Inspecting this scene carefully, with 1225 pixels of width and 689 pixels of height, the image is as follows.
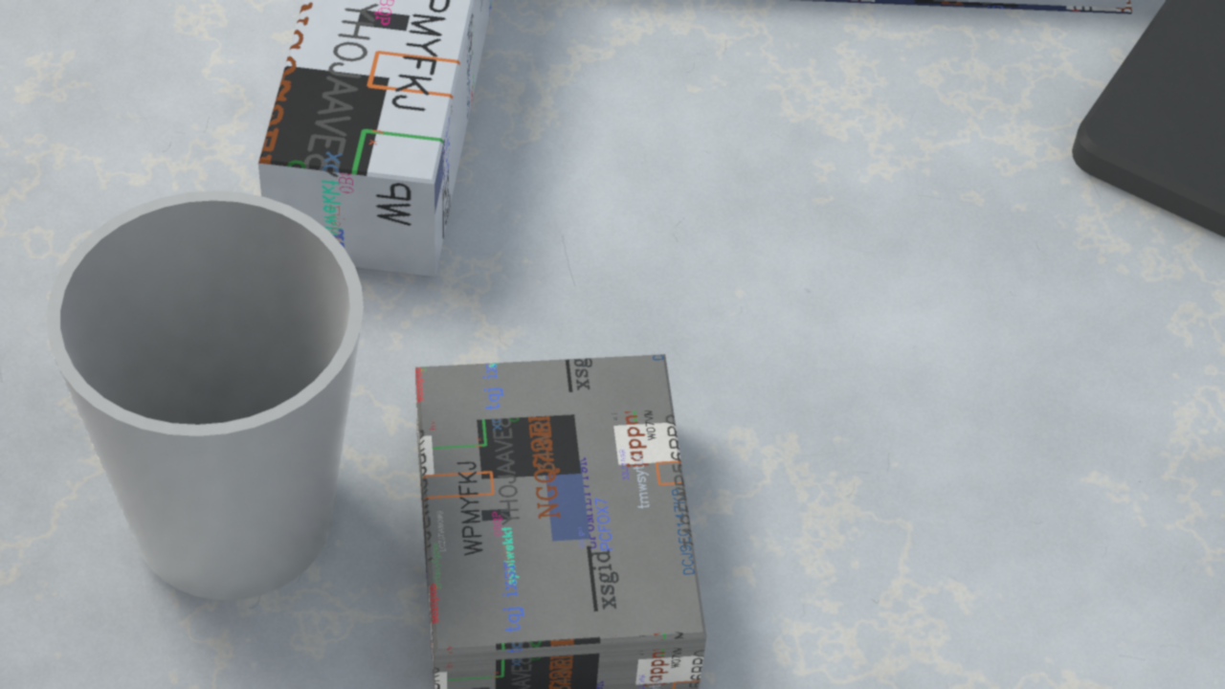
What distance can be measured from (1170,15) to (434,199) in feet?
0.77

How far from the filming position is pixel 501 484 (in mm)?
586

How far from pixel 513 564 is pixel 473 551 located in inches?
0.39

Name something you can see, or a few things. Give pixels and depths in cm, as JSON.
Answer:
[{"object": "box", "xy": [557, 526], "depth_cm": 57.9}]

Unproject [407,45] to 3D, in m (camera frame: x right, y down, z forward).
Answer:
(-0.055, -0.081, 0.659)

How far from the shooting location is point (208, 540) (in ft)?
1.86

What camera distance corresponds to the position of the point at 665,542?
22.76 inches

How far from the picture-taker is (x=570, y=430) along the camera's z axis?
59.7cm

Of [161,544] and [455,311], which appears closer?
[161,544]

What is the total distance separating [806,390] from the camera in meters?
0.64

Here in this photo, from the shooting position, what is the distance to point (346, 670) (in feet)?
1.92

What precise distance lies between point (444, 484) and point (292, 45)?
0.468 feet

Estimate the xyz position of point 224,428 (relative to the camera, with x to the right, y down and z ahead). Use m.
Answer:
(-0.083, 0.018, 0.525)

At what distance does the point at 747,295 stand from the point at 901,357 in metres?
0.04

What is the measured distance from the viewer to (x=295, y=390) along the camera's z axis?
0.60 metres

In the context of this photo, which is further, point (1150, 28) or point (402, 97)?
point (1150, 28)

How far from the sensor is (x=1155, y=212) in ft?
2.26
